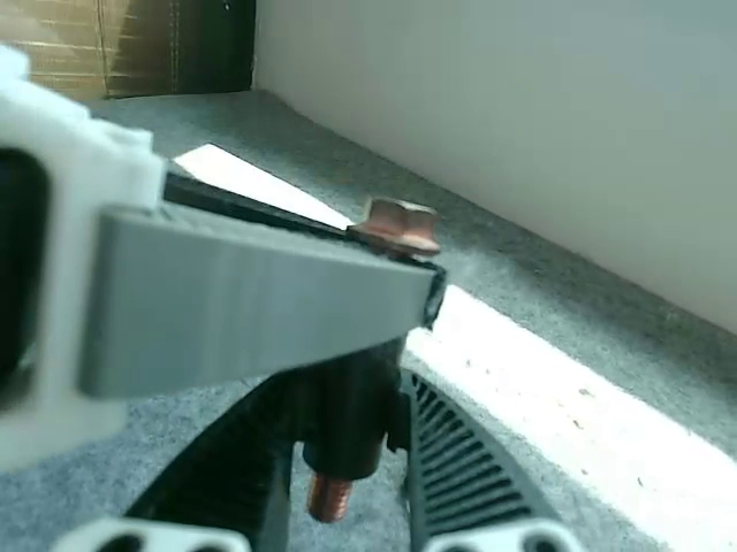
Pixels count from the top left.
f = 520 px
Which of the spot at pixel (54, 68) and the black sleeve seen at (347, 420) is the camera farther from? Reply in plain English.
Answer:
That would be the spot at pixel (54, 68).
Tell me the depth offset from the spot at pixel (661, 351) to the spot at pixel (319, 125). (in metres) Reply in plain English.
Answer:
It's 0.279 metres deeper.
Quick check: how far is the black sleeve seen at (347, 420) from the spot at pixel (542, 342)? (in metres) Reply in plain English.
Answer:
Straight line: 0.276 metres.
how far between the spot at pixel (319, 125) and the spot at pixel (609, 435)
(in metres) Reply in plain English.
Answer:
Approximately 0.505 metres.
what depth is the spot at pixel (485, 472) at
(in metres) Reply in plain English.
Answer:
Looks like 0.089 metres.
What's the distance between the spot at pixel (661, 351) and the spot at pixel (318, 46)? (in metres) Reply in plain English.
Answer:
Best guess: 0.507 metres.
